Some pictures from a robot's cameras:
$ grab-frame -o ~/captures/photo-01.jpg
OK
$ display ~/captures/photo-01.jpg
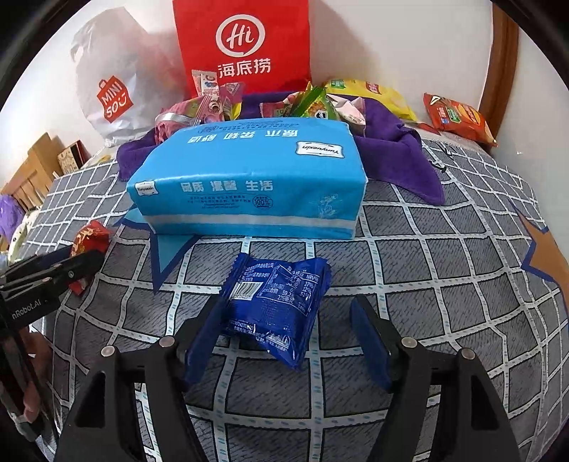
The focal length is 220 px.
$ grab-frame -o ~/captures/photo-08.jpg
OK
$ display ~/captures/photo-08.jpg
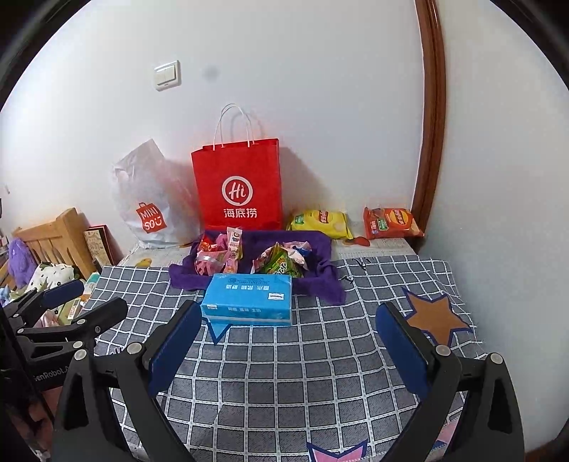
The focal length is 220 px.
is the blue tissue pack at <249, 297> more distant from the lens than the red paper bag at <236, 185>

no

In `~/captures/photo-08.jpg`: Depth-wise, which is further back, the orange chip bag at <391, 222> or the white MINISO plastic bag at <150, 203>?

the orange chip bag

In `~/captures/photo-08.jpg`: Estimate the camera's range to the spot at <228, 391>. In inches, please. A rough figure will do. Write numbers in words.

ten inches

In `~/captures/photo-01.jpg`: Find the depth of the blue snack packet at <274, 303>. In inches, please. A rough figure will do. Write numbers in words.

four inches

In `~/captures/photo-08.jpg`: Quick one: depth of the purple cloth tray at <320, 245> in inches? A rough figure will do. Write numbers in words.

twenty-two inches

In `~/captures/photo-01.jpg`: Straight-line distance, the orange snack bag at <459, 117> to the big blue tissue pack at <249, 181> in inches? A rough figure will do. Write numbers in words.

nineteen inches

